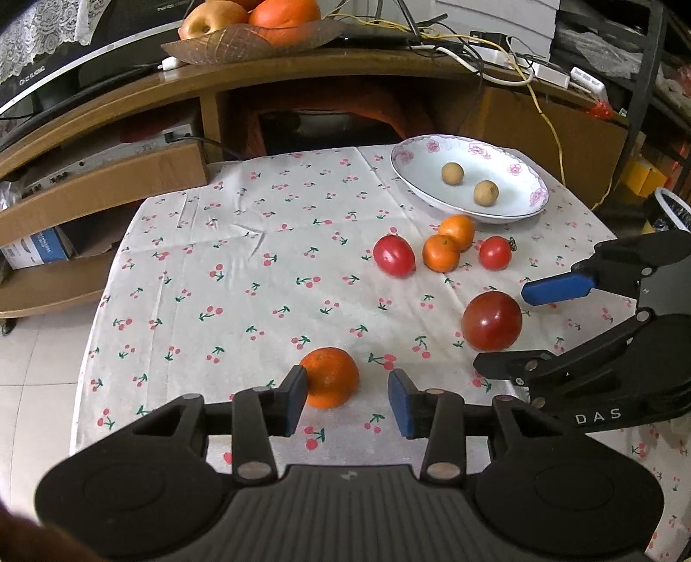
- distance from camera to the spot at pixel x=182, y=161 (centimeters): 31
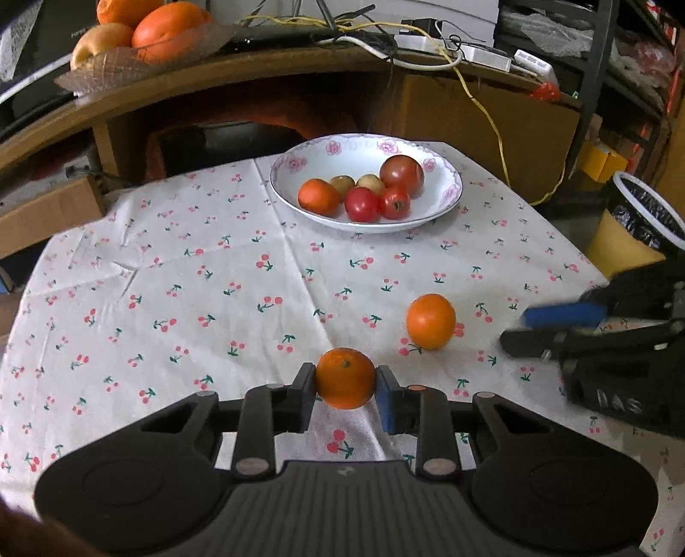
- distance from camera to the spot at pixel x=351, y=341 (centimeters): 20
